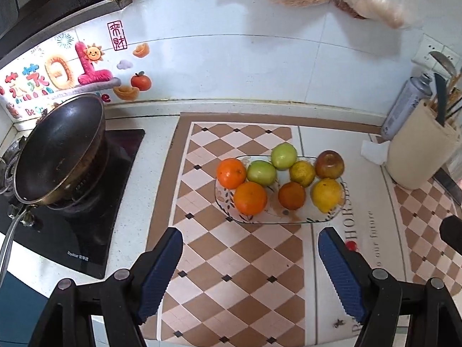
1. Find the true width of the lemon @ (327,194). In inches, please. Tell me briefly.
From the image, the width of the lemon @ (327,194) is estimated at 2.7 inches.
